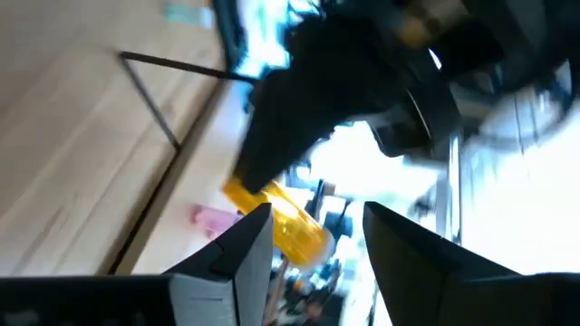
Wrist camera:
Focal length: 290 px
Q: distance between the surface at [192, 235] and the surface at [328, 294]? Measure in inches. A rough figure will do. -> Straight line: 128 inches.
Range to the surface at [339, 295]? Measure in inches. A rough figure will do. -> The depth is 128 inches.
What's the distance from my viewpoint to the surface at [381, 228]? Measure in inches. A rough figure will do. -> 3 inches from the camera.
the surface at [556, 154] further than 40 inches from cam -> Yes.
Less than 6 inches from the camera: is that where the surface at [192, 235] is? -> No.
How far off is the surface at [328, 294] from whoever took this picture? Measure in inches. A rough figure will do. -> It's roughly 127 inches from the lens.
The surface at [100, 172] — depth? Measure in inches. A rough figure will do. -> 14 inches, roughly.
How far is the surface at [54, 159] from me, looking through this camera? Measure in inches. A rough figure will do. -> The camera is 12 inches from the surface at [54, 159].
